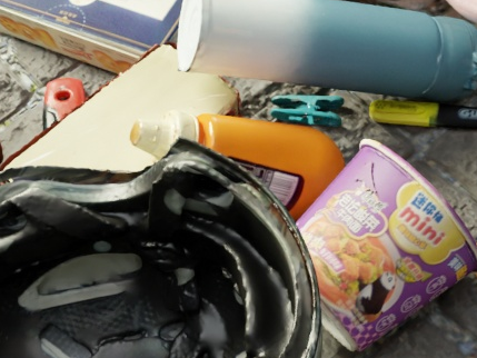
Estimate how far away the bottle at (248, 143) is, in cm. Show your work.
Edges: (138, 121), (317, 198)
True span: about 13.0 cm
Apparent span = sqrt((317 - 138)^2 + (198 - 121)^2) = 195 px
Focal length: about 1020 px
Distance from the camera = focal length * true span / apparent span = 1020 * 13.0 / 195 = 68.0 cm
